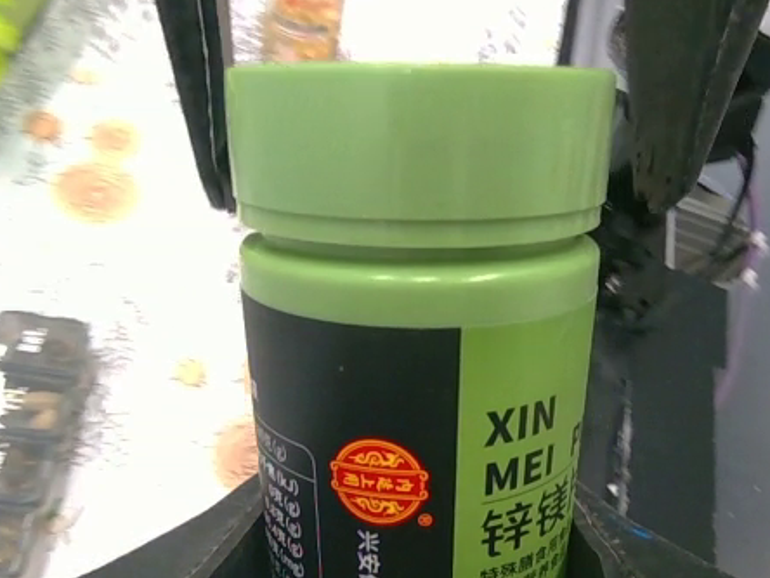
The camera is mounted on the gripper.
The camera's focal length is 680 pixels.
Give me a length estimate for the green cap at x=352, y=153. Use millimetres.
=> 44 millimetres
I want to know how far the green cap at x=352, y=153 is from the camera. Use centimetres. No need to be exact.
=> 7 centimetres
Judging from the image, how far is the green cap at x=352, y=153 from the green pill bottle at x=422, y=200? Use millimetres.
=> 8 millimetres
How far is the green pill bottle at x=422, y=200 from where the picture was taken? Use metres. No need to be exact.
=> 0.07 metres
